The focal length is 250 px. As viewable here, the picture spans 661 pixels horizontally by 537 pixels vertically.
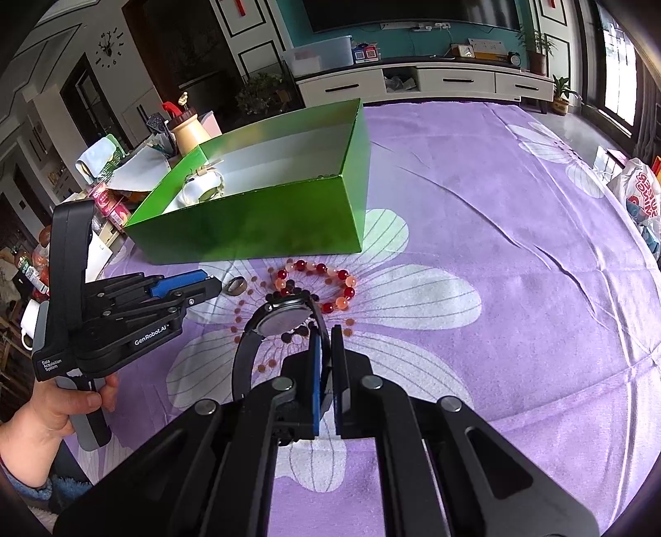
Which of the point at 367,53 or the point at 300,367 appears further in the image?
the point at 367,53

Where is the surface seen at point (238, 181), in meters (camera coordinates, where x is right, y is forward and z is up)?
(-0.137, 0.361, 0.134)

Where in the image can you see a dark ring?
[236,285]

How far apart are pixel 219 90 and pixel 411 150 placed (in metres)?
3.781

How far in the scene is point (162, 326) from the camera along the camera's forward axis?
5.51 inches

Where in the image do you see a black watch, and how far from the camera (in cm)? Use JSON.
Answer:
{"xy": [285, 322], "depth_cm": 12.6}

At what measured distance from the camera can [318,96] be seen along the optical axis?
1517 millimetres

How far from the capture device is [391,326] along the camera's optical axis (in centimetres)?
16.2

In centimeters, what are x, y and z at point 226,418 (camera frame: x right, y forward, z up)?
(-3.2, 6.6, -4.8)

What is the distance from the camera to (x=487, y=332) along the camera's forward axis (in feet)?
0.451

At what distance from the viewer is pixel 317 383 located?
0.083 m

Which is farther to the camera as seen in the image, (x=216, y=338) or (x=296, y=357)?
(x=216, y=338)

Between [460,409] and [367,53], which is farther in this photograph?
[367,53]

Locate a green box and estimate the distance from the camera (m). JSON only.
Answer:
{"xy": [265, 231], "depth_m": 0.204}

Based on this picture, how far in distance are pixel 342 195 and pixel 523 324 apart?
0.501 feet

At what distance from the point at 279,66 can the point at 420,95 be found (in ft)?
3.731

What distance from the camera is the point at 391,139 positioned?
329mm

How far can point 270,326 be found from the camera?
12.4 centimetres

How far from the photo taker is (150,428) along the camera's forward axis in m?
0.147

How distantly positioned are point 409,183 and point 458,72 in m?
1.769
